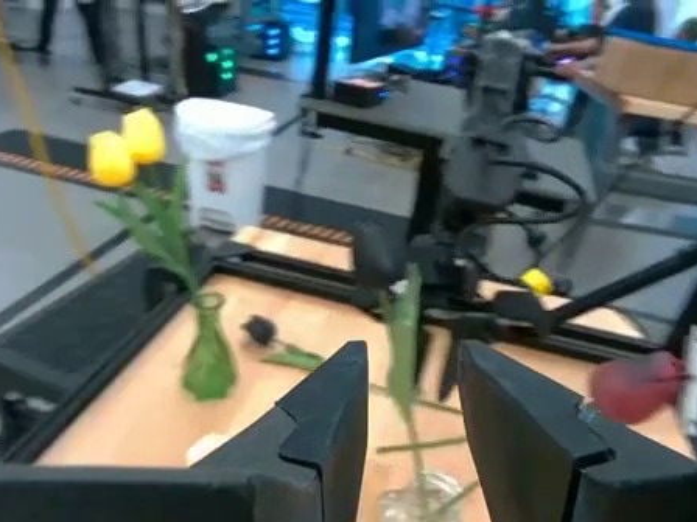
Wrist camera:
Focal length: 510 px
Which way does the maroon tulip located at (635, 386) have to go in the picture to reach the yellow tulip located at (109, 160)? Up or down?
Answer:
Up
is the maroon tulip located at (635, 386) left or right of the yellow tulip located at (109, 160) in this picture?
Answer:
Right
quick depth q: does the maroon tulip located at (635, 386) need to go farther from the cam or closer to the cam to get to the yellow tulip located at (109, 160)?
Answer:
Farther
